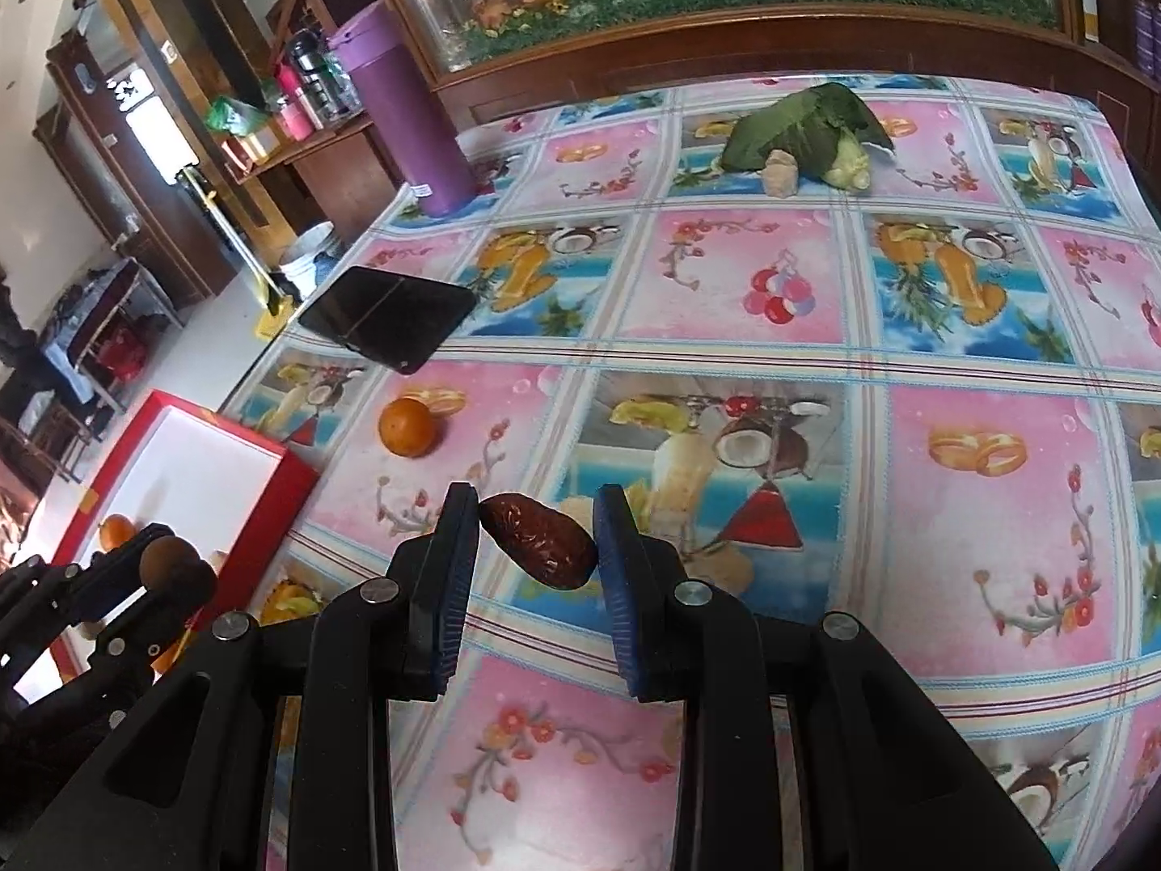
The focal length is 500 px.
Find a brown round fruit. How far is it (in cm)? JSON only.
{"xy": [405, 426], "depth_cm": 25.2}
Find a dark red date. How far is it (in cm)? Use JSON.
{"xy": [549, 546], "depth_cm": 11.3}
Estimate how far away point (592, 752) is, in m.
0.14
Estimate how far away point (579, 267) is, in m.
0.33
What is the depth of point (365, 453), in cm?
28.3
